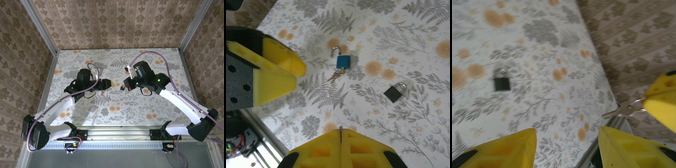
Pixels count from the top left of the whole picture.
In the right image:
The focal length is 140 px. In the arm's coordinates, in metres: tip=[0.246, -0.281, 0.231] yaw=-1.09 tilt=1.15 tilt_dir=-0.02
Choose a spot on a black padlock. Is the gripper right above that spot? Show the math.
Black padlock: pixel (501, 83)
Going straight down, the gripper lands at: (475, 146)
Error right in the image ~ 0.015 m
Error up in the image ~ 0.119 m
Image right, in the arm's axes = (cos(yaw), sin(yaw)) = (cos(-1.09), sin(-1.09)) = (0.462, -0.887)
Image up, in the arm's axes = (-sin(yaw), cos(yaw)) = (0.887, 0.462)
Move = error right * image right + error up * image up = 0.015 * (0.462, -0.887) + 0.119 * (0.887, 0.462) = (0.112, 0.042) m
New position = tip + move = (0.246, -0.281) + (0.112, 0.042) = (0.358, -0.239) m
Length of the move = sqrt(0.112**2 + 0.042**2) = 0.120 m
Lined up (within 0.02 m)? 0.120 >= 0.02, so no
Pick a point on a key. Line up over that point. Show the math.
Key: pixel (623, 110)
Going straight down, the gripper lands at: (475, 146)
Error right in the image ~ 0.078 m
Error up in the image ~ 0.030 m
Image right, in the arm's axes = (cos(yaw), sin(yaw)) = (cos(-1.09), sin(-1.09)) = (0.462, -0.887)
Image up, in the arm's axes = (-sin(yaw), cos(yaw)) = (0.887, 0.462)
Move = error right * image right + error up * image up = 0.078 * (0.462, -0.887) + 0.030 * (0.887, 0.462) = (0.063, -0.055) m
New position = tip + move = (0.246, -0.281) + (0.063, -0.055) = (0.309, -0.336) m
Length of the move = sqrt(0.063**2 + (-0.055)**2) = 0.084 m
Already lined up (within 0.02 m)? 0.084 >= 0.02, so no
